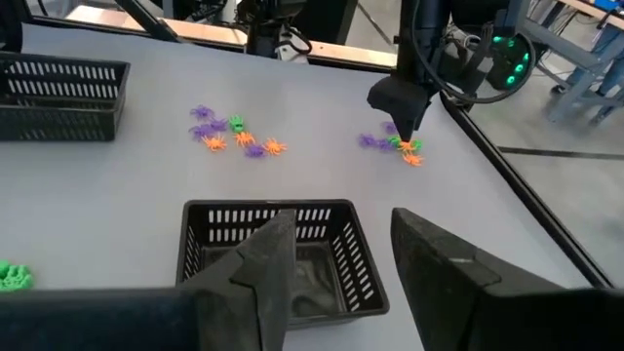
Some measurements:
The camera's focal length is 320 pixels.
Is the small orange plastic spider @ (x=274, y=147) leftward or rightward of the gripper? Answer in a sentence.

For the small orange plastic spider @ (x=274, y=147), it's left.

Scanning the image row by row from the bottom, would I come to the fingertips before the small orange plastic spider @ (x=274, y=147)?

Yes.

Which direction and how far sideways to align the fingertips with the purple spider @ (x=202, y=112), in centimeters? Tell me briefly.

Roughly 16.1cm left for the purple spider @ (x=202, y=112).

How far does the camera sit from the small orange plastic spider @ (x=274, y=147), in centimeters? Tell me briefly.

Somewhere near 40.1cm.

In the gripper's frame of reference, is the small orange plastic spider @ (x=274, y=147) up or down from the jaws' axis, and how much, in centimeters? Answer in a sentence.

For the arm to point straight at the small orange plastic spider @ (x=274, y=147), its up/down shift in the end effector's frame is 5.3cm down.

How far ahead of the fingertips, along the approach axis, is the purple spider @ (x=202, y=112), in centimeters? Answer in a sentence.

The purple spider @ (x=202, y=112) is 33.0cm ahead.

